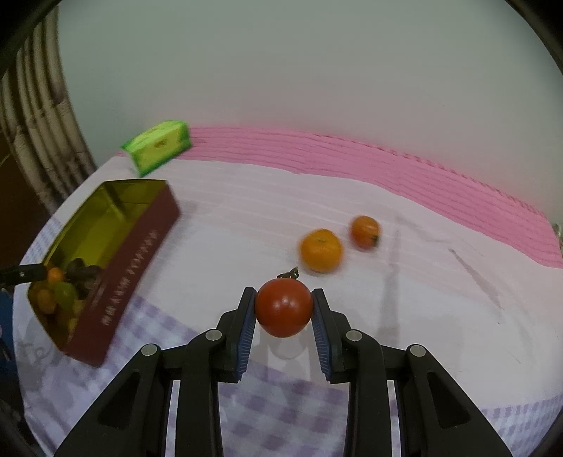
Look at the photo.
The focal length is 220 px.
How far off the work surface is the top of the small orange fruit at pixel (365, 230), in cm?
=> 2.6 cm
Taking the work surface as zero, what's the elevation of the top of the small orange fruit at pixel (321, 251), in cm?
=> 2.9 cm
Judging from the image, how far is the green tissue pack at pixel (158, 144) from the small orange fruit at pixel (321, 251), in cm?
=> 36.4 cm
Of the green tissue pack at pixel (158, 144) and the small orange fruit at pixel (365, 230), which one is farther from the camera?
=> the green tissue pack
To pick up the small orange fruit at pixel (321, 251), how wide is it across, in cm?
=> 3.8 cm
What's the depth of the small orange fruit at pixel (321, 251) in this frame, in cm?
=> 18.3 cm
